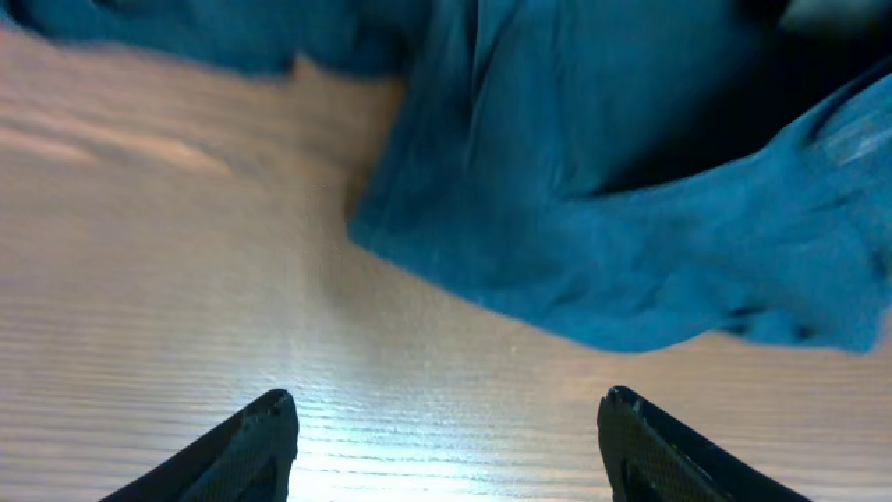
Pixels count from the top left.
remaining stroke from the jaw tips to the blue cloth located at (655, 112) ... 19.3 cm
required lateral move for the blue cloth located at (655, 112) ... right
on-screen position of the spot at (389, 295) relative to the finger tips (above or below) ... above
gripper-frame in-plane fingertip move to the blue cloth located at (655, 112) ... right by 11.7 cm / up by 3.1 cm
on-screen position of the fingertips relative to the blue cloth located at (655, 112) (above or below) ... below
